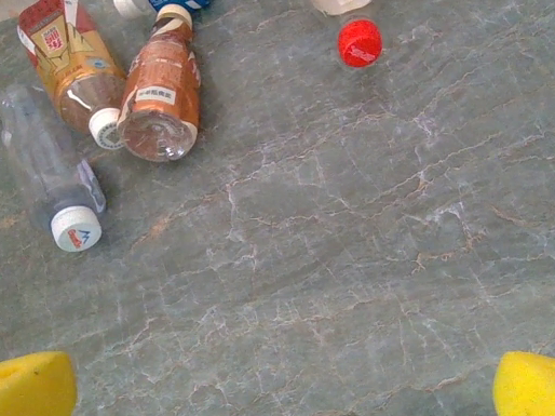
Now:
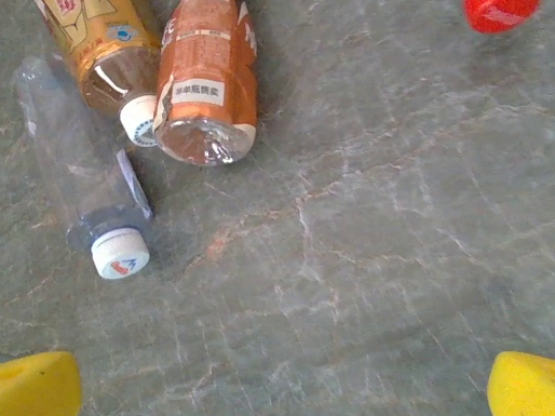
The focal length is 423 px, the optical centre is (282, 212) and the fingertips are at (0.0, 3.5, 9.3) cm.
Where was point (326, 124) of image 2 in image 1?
[250, 133]
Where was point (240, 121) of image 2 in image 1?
[186, 119]
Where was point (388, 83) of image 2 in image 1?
[294, 105]
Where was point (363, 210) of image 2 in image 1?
[276, 187]
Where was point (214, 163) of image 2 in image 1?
[162, 159]
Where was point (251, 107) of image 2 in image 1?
[194, 114]
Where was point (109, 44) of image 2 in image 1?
[87, 69]
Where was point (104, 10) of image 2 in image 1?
[85, 48]
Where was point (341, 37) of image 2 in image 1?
[263, 78]
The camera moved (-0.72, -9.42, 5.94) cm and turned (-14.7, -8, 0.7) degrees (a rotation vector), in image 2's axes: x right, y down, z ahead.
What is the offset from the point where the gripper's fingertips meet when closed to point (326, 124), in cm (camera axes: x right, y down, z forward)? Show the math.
Same point in image 1: (250, 133)
Lens distortion: small
Without the rotation = (250, 133) rotated by (14.7, 8, -0.7) degrees = (308, 12)
Disparity in y = 12 - 124 = -112 px
Pixels from centre = 12 - 212 = -200 px
Depth = (focal length * move down - pixels from centre * move ahead) / disparity = (423 * (-9.42) - (-200) * 5.94) / (-112) = (-3984.66 - (-1188)) / (-112) = -2796.66 / (-112) = 25.0 cm
Right of the camera = (x - centre x) * depth / focal length = (326 - 282) * 25.0 / 423 = 2.6 cm
Down from the camera = (y - centre y) * depth / focal length = (124 - 212) * 25.0 / 423 = -5.2 cm
From the fingertips = (right, down, depth) - fingertips = (2.6, -5.2, 25.0) - (0.0, 3.5, 9.3) = (2.6, -8.7, 15.7) cm
Between the fingers? no
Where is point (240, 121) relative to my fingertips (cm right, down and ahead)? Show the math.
Same point in image 1: (186, 119)
Lens distortion: small
Without the rotation = (186, 119) rotated by (14.7, 8, -0.7) degrees = (239, 0)
Disparity in y = 0 - 121 = -121 px
Pixels from centre = 0 - 212 = -212 px
Depth = (focal length * move down - pixels from centre * move ahead) / disparity = (423 * (-9.42) - (-212) * 5.94) / (-121) = (-3984.66 - (-1259.28)) / (-121) = -2725.38 / (-121) = 22.5 cm
Right of the camera = (x - centre x) * depth / focal length = (240 - 282) * 22.5 / 423 = -2.2 cm
Down from the camera = (y - centre y) * depth / focal length = (121 - 212) * 22.5 / 423 = -4.8 cm
From the fingertips = (right, down, depth) - fingertips = (-2.2, -4.8, 22.5) - (0.0, 3.5, 9.3) = (-2.2, -8.3, 13.2) cm
Between the fingers? no
